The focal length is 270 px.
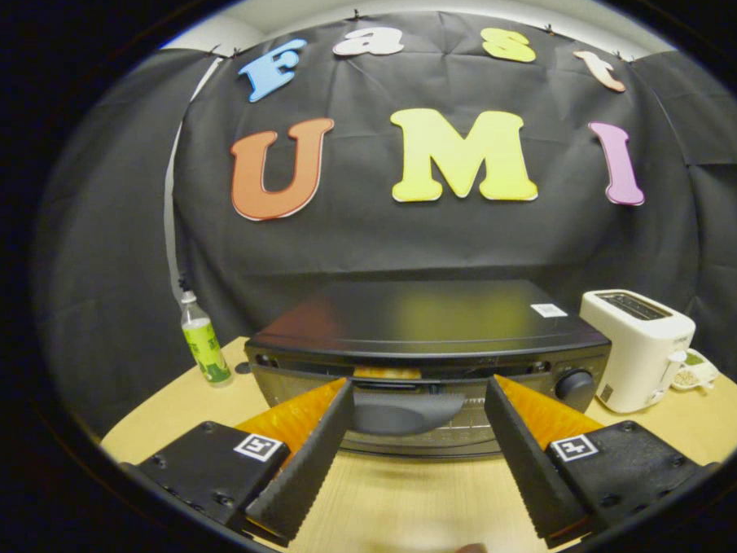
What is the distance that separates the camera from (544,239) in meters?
0.505

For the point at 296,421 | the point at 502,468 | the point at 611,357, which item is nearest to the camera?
the point at 296,421

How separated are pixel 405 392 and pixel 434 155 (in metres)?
0.589

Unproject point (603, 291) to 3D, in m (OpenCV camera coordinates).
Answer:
(0.398, 0.024, 0.325)

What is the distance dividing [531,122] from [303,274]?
2.451 ft

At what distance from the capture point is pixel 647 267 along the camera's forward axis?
1.457ft

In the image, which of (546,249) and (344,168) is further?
(344,168)

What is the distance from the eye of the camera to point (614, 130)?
394mm

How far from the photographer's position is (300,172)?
62.1 centimetres

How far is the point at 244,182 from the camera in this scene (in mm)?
651

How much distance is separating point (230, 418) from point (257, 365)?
24.8 centimetres

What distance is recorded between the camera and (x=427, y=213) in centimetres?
56.9

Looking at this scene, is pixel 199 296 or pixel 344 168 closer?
pixel 344 168

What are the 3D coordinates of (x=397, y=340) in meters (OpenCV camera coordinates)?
(0.022, 0.059, 0.209)

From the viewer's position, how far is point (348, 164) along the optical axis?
1.967 ft

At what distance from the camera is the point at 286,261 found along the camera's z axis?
641mm

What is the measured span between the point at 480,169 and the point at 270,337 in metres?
0.579

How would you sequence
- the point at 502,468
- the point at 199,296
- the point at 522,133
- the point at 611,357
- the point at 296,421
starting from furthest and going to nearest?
1. the point at 199,296
2. the point at 522,133
3. the point at 611,357
4. the point at 502,468
5. the point at 296,421

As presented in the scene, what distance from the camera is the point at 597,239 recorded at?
1.548ft

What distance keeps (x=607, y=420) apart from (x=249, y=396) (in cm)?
58.5

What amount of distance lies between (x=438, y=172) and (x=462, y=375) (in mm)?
537

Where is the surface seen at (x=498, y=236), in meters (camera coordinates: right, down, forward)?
(0.283, -0.105, 0.532)

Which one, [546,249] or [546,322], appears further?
[546,249]
